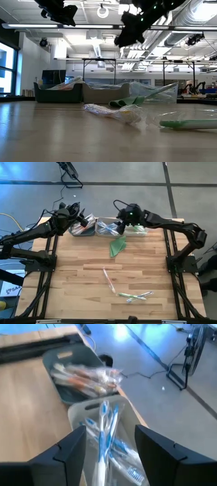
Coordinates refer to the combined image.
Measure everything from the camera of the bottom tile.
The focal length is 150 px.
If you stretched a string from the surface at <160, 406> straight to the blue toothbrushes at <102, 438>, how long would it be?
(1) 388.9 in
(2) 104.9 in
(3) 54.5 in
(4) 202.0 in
3
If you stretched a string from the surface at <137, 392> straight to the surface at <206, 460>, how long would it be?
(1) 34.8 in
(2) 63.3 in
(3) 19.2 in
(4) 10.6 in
2
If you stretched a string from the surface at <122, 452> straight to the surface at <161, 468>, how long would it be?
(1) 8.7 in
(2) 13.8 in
1
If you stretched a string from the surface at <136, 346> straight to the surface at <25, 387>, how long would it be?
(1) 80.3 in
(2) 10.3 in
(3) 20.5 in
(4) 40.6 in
1
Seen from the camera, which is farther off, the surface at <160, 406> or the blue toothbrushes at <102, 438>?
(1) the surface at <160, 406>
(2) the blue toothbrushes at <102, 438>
1
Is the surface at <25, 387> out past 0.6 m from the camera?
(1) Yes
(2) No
2
